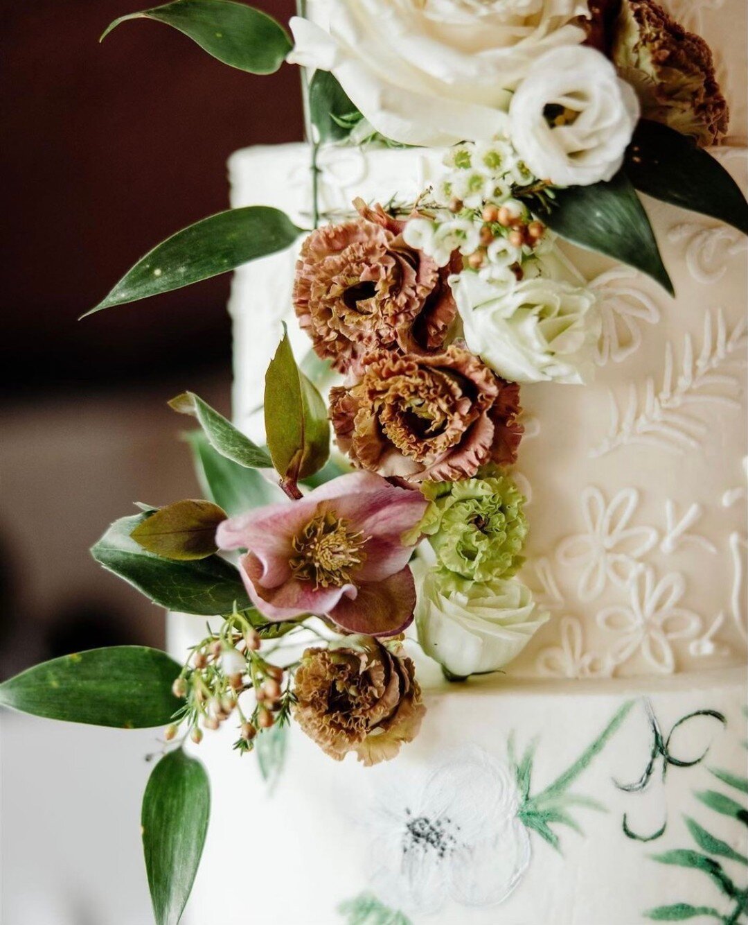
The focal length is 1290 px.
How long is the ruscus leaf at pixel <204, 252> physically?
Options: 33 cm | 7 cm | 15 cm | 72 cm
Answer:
7 cm
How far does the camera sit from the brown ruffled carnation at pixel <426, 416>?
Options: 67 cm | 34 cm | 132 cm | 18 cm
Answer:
34 cm
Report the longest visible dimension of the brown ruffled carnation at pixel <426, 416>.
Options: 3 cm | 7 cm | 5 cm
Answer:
5 cm
